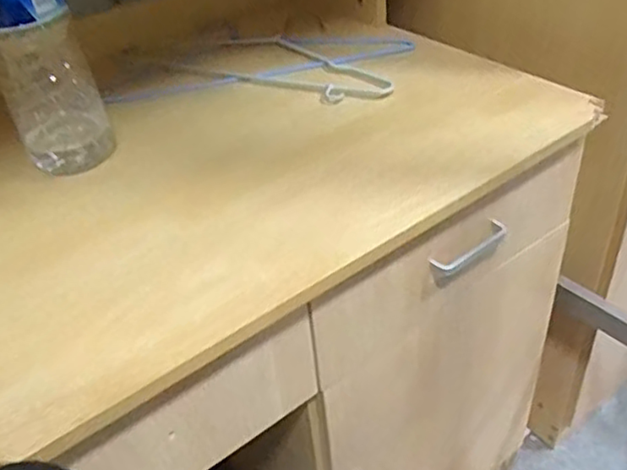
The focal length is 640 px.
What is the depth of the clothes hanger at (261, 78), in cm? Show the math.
Endpoints: (109, 94), (390, 94)
Physical size ≈ 36.0 cm
Size in pixels = 390 - 109 = 281 px
Depth = focal length * physical size / size in pixels = 640 * 36.0 / 281 = 82.0 cm
